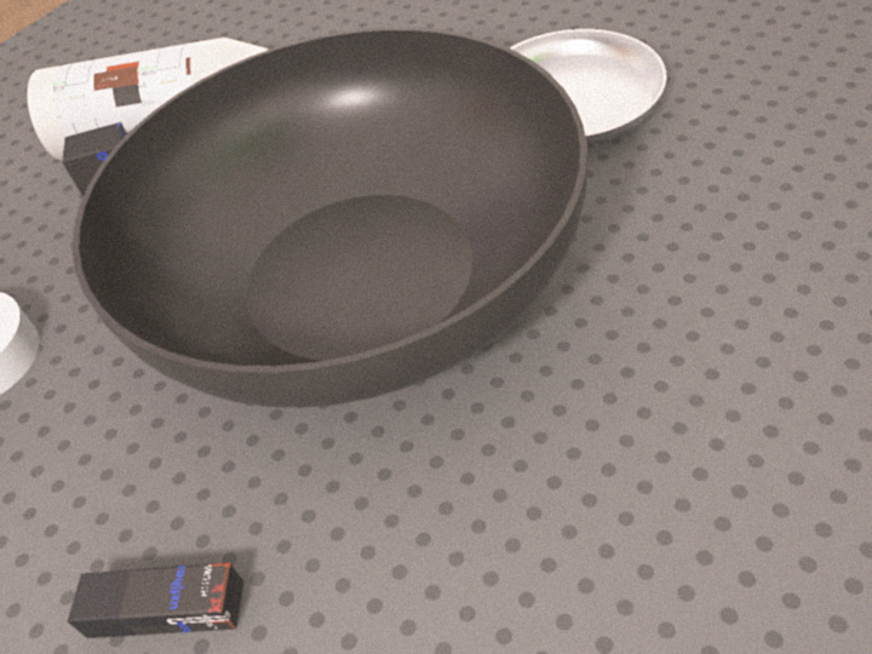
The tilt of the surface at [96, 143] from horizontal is 0°.
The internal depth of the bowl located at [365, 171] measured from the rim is 6 cm.
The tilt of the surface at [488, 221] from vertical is 64°.
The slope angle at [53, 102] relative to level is 44°.
